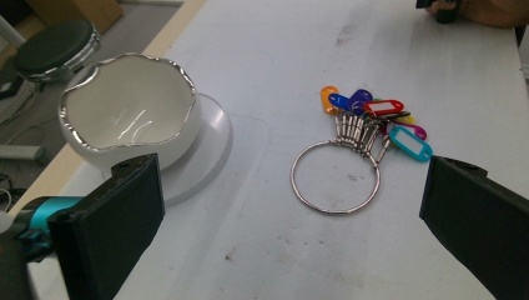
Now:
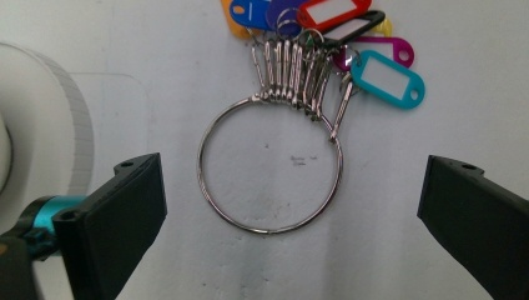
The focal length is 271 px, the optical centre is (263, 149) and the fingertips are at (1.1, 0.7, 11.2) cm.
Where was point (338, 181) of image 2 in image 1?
[376, 191]
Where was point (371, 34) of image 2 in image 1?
[402, 121]
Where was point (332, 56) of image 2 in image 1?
[379, 126]
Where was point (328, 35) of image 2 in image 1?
[378, 116]
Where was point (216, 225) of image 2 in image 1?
[295, 204]
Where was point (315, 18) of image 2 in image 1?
[372, 108]
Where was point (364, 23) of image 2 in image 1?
[398, 114]
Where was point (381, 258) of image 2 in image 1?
[399, 241]
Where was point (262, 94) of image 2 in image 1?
[337, 139]
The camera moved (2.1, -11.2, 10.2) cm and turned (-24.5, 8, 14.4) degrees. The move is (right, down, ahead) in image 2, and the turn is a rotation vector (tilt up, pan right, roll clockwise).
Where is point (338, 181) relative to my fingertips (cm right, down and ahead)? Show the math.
Match in image 1: (376, 191)
Lens distortion: small
Without the rotation = (376, 191) rotated by (24.5, -8, -14.4) degrees = (330, 49)
Disparity in y = 49 − 181 = -132 px
Pixels from centre = 49 − 149 = -100 px
Depth = (focal length × move down − pixels from centre × move ahead) / disparity = (271 × (-11.2) − (-100) × 10.2) / (-132) = (-3035.2 − (-1020)) / (-132) = -2015.2 / (-132) = 15.3 cm
Right of the camera = (x − centre x) × depth / focal length = (338 − 263) × 15.3 / 271 = 4.2 cm
Down from the camera = (y − centre y) × depth / focal length = (181 − 149) × 15.3 / 271 = 1.8 cm
Offset = (right, down, depth) − fingertips = (4.2, 1.8, 15.3) − (1.1, 0.7, 11.2) = (3.1, 1.1, 4.1) cm
Is that point where the fingertips would close? no
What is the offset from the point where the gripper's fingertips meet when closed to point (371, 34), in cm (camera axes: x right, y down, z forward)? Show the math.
Match in image 1: (402, 121)
Lens distortion: small
Without the rotation = (402, 121) rotated by (24.5, -8, -14.4) degrees = (349, -38)
Disparity in y = -38 − 34 = -72 px
Pixels from centre = -38 − 149 = -187 px
Depth = (focal length × move down − pixels from centre × move ahead) / disparity = (271 × (-11.2) − (-187) × 10.2) / (-72) = (-3035.2 − (-1907.4)) / (-72) = -1127.8 / (-72) = 15.7 cm
Right of the camera = (x − centre x) × depth / focal length = (371 − 263) × 15.7 / 271 = 6.3 cm
Down from the camera = (y − centre y) × depth / focal length = (34 − 149) × 15.7 / 271 = -6.7 cm
Offset = (right, down, depth) − fingertips = (6.3, -6.7, 15.7) − (1.1, 0.7, 11.2) = (5.2, -7.4, 4.5) cm
Is that point where the fingertips would close? no
